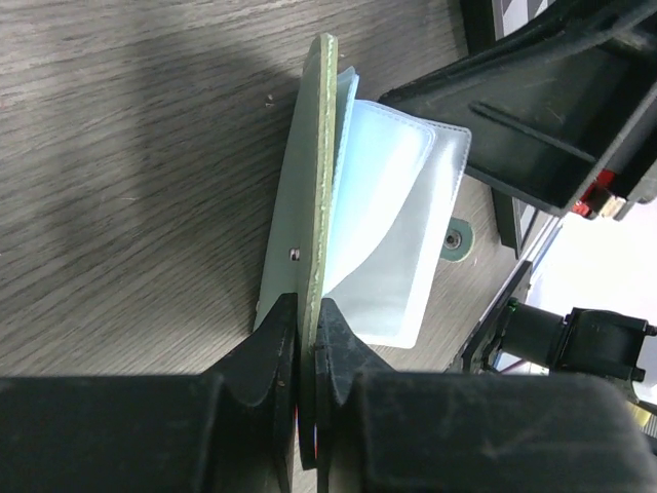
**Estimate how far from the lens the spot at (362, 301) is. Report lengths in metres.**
around 0.179 m

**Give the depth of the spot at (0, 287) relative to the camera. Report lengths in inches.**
around 4.0 in

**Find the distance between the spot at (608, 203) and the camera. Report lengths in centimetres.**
around 16.9 cm

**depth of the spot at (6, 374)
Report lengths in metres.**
around 0.108 m

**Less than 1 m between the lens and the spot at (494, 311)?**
yes

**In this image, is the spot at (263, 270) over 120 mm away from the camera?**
yes

